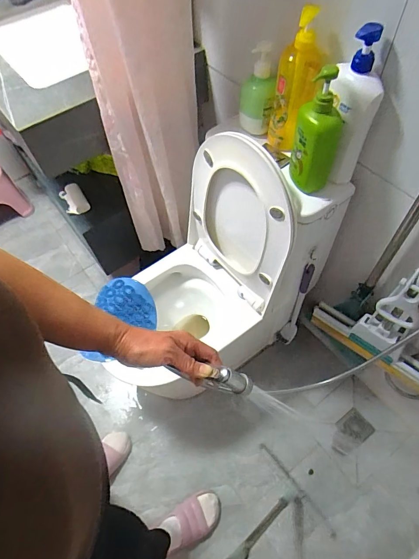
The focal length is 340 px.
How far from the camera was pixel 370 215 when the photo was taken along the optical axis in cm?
84.5

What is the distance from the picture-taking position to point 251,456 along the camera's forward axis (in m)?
1.19

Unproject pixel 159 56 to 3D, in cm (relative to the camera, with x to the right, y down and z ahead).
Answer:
(-10.7, -48.4, 77.3)

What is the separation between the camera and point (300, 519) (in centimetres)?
108.1

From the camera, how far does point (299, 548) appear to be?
1049 mm

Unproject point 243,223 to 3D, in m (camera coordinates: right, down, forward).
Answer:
(0.094, -0.153, 0.945)

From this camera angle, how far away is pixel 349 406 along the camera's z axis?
4.135 ft

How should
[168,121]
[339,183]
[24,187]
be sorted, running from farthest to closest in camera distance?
[24,187], [168,121], [339,183]

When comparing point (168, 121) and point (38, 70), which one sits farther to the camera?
point (38, 70)

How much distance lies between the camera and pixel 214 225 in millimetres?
1009

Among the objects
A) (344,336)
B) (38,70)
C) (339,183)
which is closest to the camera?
(339,183)

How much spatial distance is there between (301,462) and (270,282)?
2.390 feet

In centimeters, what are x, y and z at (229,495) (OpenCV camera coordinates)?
(6.9, 73.7, 114.6)

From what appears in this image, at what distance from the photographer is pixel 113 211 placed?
119.7 centimetres

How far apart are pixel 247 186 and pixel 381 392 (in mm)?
973

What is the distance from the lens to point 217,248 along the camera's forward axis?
1057 millimetres

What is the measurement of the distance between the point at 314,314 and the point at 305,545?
0.76 meters

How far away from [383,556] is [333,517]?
17.7 cm

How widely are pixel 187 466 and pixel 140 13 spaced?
1.28 meters

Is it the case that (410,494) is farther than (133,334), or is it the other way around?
(410,494)

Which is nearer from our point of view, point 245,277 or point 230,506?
point 245,277

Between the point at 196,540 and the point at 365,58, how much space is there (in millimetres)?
1350

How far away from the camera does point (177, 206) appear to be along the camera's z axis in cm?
112.4
